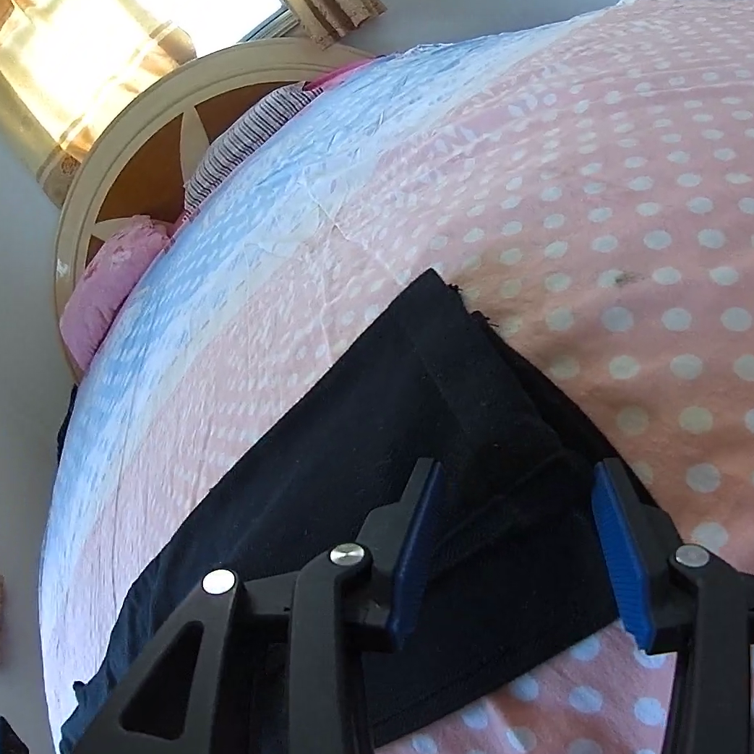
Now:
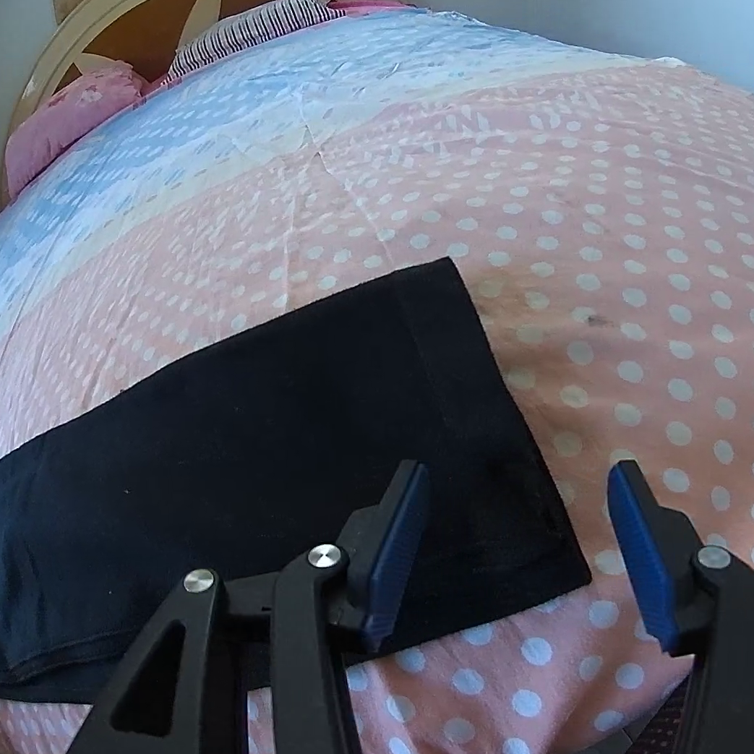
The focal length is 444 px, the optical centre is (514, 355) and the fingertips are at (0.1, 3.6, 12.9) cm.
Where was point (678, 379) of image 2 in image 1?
[731, 309]
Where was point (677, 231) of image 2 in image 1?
[682, 155]
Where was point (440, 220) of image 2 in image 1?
[448, 242]
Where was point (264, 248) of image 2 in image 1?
[305, 331]
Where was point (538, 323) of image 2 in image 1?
[565, 305]
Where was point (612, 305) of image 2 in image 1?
[637, 257]
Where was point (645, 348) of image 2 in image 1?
[685, 288]
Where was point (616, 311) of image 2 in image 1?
[642, 261]
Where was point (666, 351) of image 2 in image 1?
[709, 283]
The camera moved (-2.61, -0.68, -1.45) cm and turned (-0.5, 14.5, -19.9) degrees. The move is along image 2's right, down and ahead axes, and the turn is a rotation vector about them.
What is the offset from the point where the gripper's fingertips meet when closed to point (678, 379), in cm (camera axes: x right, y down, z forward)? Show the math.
Match in image 1: (731, 309)
Lens distortion: too large to triangulate
Depth ≈ 16.8 cm
Right of the camera ≈ 6.5 cm
Down from the camera ≈ 1.0 cm
Offset = (right, down, depth) − fingertips = (6.5, 1.0, 16.8) − (0.1, 3.6, 12.9) = (6.4, -2.6, 3.9) cm
Is that point where the fingertips would close? no
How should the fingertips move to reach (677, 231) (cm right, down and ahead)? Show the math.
Match in image 1: (682, 155)
Lens distortion: too large to triangulate
Depth ≈ 21.5 cm
Right of the camera ≈ 8.5 cm
Down from the camera ≈ -6.5 cm
Offset = (right, down, depth) − fingertips = (8.5, -6.5, 21.5) − (0.1, 3.6, 12.9) = (8.4, -10.1, 8.6) cm
Is that point where the fingertips would close? no
